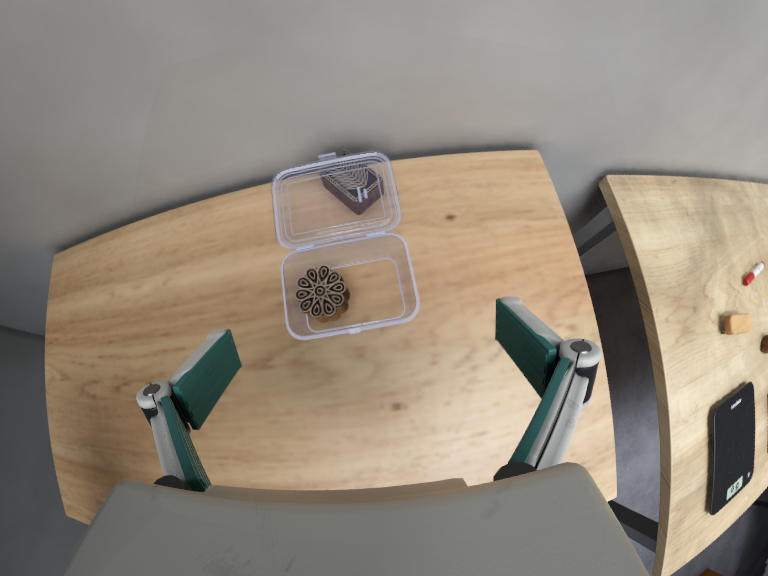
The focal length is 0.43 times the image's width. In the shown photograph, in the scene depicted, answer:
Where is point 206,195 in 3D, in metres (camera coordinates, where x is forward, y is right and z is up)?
(0.377, -0.235, 0.123)

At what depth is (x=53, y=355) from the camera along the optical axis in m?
0.32

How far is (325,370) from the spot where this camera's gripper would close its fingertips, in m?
0.16

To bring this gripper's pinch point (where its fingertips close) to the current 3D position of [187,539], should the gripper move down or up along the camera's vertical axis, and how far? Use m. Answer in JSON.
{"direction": "down", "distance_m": 0.016}

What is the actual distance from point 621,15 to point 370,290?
0.38m

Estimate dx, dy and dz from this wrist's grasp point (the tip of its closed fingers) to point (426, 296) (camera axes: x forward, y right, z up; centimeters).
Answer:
(15.6, 5.4, 1.7)

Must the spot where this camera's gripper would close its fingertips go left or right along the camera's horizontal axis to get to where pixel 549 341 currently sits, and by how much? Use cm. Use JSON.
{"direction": "right", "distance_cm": 7.8}

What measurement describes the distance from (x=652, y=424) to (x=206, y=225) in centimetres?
183.6

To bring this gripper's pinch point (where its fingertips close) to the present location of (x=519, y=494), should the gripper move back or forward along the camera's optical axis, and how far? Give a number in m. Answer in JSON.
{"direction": "back", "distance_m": 0.129}

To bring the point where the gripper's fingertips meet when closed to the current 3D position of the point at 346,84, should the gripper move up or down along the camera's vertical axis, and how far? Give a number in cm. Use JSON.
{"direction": "up", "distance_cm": 21.2}

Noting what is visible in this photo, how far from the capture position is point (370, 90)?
10.65 inches

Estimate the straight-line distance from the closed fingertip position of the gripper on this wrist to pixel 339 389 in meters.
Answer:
0.16

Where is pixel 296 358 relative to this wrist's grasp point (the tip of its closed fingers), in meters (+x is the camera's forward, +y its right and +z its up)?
(0.144, -0.076, -0.046)

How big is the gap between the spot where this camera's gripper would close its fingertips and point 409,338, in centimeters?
15.2

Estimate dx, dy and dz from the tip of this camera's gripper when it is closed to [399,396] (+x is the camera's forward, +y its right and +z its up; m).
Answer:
(0.131, 0.027, -0.079)

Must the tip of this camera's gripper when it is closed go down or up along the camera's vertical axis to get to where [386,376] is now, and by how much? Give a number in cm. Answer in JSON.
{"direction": "down", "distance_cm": 6.0}

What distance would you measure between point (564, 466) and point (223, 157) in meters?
0.39

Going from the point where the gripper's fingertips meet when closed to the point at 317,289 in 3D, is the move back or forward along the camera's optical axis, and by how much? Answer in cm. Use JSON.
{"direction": "forward", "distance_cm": 12.6}

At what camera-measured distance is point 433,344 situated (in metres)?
0.31

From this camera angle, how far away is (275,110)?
272 mm
